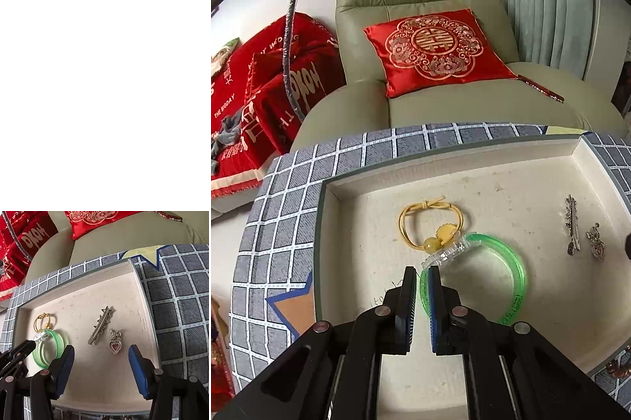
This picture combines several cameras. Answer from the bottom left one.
Question: Tell me the distance from the viewpoint to the grey checked cloth at (206, 310). Reply in plain English.
Answer: Looks like 14 cm.

Question: Is the heart pendant at (115, 343) set back farther from the camera than the surface at (71, 291)? Answer yes or no.
Answer: No

Question: From the camera, how far is the surface at (137, 226)? Reply in plain English.
Answer: Its depth is about 37 cm.

Question: Estimate depth: the silver star hair clip at (101, 326). Reply in plain English.
Answer: Its depth is about 19 cm.

Question: Could you estimate how far the surface at (136, 274) is from the camera? Reply in plain English.
Answer: It's roughly 16 cm from the lens.

